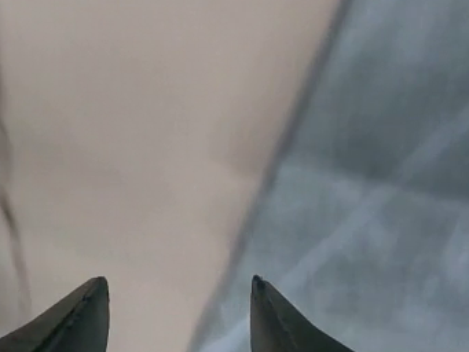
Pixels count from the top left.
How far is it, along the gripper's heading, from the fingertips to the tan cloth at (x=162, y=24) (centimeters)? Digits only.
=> 7
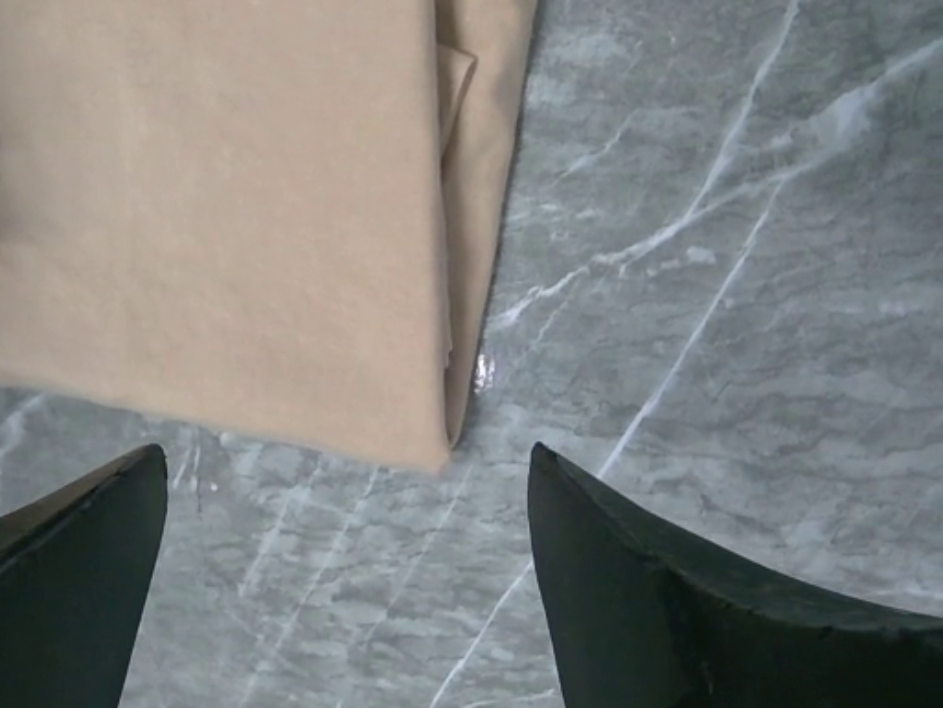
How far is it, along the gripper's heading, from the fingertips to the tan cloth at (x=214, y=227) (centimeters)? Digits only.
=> 14
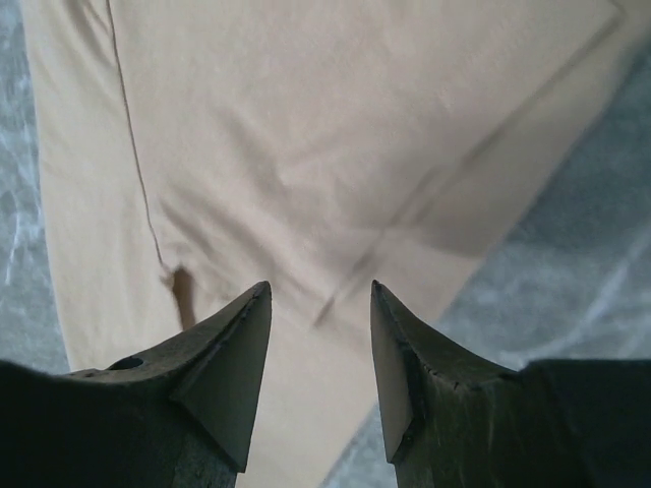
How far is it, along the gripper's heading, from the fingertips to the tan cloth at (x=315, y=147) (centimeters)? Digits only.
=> 6
